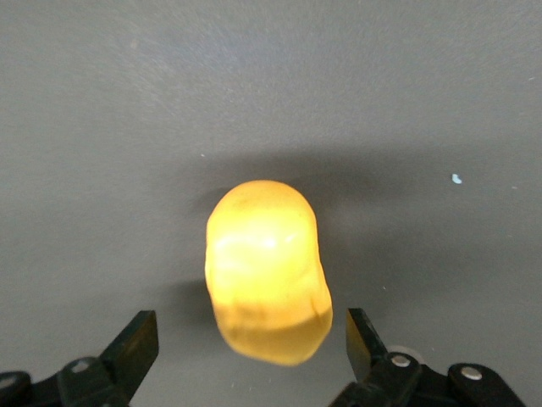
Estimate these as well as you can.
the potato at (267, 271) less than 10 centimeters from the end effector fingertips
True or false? true
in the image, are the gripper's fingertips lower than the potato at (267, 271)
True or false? true
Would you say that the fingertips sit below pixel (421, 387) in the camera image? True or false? false
